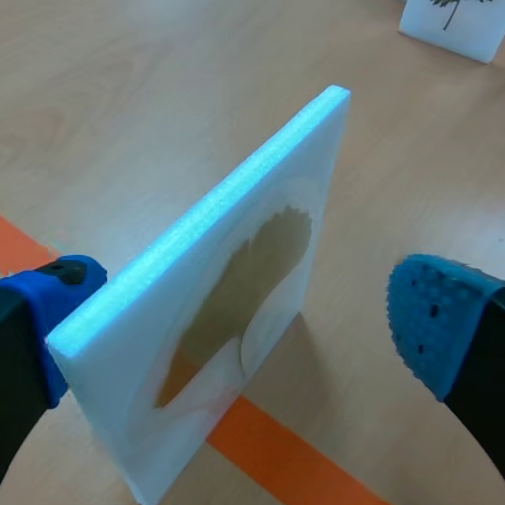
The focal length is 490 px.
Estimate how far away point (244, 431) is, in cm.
15.9
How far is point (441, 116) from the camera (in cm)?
24.8
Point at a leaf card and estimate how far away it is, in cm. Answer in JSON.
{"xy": [245, 301], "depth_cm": 12.1}
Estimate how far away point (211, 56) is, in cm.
28.2
